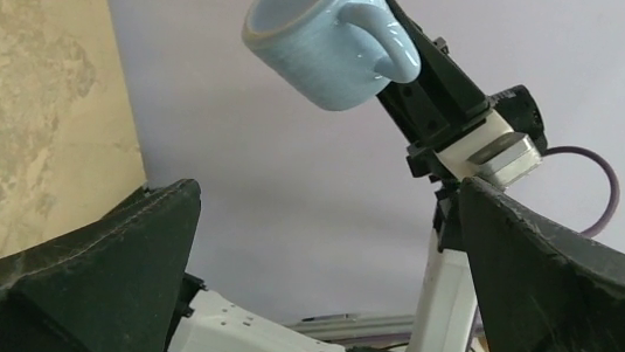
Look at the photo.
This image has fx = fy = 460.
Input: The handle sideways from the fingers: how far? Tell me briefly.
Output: About 3.9 cm right, I think.
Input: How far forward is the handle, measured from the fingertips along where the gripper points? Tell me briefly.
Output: That'd be 13.4 cm.
